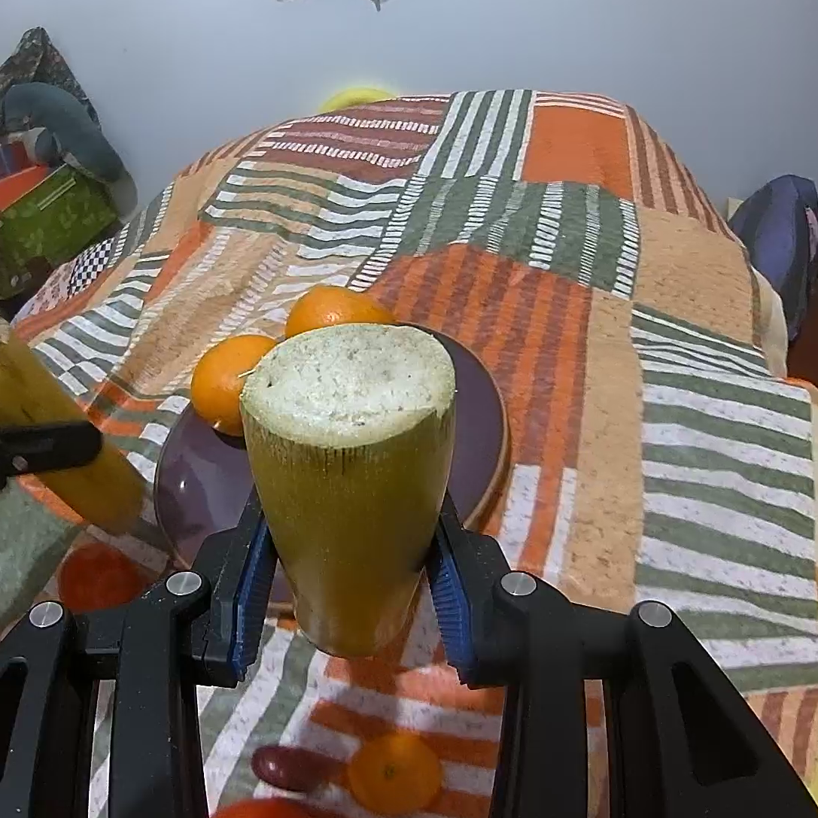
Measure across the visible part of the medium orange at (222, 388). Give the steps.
Physical size ≈ 5.5 cm
Endpoints: (209, 424), (242, 335)
Size in the image = √((242 - 209)² + (424 - 335)²) = 95 px
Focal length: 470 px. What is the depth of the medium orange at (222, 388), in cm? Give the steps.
Distance = focal length × physical size / size in the image = 470 × 5.5 / 95 = 27.2 cm
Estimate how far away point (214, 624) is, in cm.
6.8
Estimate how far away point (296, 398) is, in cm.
7.6
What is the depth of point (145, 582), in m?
0.209
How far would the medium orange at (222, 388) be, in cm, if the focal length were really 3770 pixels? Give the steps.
Distance = focal length × physical size / size in the image = 3770 × 5.5 / 95 = 218.3 cm
